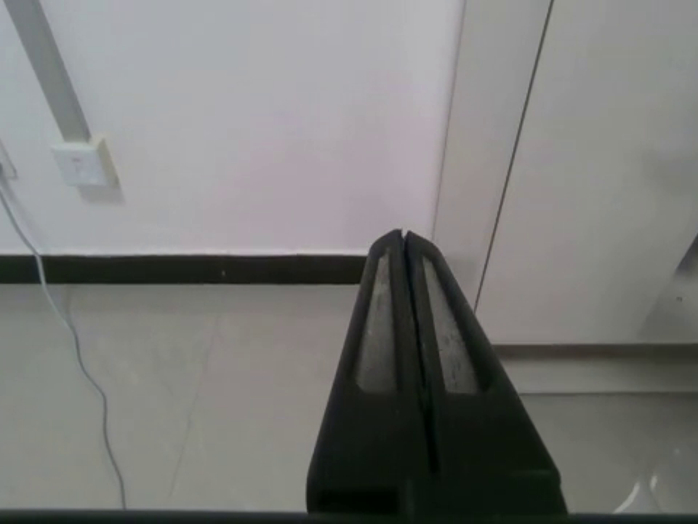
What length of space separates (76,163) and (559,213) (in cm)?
74.6

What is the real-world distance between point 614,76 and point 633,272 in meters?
0.303

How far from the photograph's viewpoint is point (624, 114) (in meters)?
0.491

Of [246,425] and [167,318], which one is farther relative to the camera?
[167,318]

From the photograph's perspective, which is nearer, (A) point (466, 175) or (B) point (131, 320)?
(A) point (466, 175)

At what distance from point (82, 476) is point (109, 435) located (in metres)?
0.067

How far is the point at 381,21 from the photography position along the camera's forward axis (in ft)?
2.290

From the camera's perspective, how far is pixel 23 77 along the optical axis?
731 millimetres

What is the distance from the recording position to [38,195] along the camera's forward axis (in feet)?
2.813

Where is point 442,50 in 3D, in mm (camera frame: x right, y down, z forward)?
(142, -322, 720)

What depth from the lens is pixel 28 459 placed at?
28.96 inches

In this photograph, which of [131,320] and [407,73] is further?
[131,320]

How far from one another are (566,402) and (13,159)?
104.7 centimetres

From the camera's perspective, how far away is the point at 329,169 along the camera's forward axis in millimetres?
844

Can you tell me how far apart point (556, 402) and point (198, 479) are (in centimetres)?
61.6

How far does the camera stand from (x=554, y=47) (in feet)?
1.452

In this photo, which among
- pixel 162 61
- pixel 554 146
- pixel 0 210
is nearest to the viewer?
pixel 554 146

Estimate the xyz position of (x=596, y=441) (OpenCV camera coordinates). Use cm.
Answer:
(42.0, 30.5, 78.3)

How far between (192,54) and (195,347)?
50.0 centimetres

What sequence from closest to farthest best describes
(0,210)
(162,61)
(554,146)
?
(554,146) < (162,61) < (0,210)

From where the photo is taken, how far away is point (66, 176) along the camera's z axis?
0.808 metres

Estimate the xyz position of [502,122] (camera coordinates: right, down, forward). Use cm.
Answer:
(16.3, -14.8, 50.2)

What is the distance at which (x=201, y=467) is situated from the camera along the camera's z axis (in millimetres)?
735
